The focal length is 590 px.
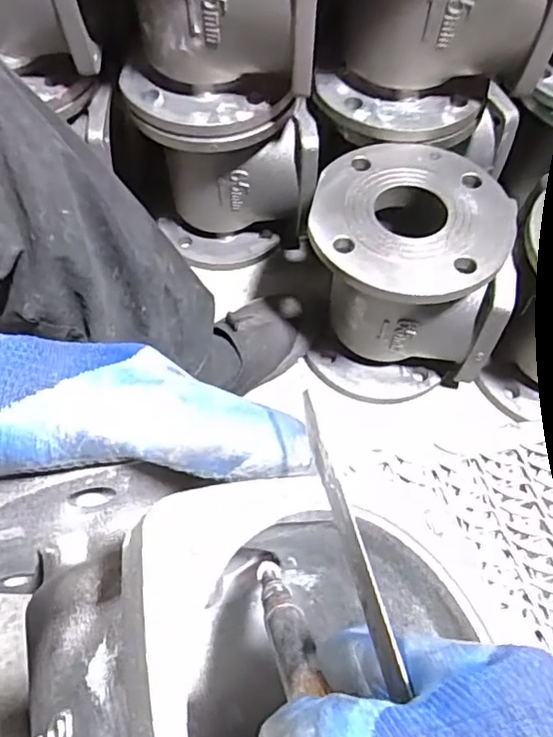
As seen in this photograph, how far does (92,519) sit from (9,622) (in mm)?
378

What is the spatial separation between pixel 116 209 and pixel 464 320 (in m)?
0.323

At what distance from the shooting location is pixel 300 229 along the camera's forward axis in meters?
0.686

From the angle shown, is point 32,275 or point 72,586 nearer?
point 72,586

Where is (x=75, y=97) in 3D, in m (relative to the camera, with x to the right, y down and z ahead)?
(-0.199, -0.269, 0.582)

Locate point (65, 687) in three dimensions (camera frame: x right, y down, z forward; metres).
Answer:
(-0.073, 0.111, 0.204)

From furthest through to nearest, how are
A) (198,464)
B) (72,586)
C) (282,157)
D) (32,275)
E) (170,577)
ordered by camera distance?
(282,157), (32,275), (72,586), (198,464), (170,577)

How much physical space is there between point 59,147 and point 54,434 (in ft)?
0.702

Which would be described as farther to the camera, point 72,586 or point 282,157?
point 282,157

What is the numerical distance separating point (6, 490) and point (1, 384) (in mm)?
45

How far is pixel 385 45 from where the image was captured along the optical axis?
1.695 feet

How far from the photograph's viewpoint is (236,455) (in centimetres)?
19.5

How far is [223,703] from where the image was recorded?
29.2 cm

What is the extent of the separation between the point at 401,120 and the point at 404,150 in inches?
1.25

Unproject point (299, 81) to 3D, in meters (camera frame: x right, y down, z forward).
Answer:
(0.020, -0.247, 0.505)

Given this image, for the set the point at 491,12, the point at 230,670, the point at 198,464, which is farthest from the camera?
the point at 491,12

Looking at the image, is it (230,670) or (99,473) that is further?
(230,670)

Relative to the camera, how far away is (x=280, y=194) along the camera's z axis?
649 mm

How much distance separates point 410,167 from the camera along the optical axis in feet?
1.764

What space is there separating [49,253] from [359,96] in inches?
14.30

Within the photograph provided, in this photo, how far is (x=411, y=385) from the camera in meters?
0.630

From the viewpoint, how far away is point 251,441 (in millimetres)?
198

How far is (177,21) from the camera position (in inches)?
19.27
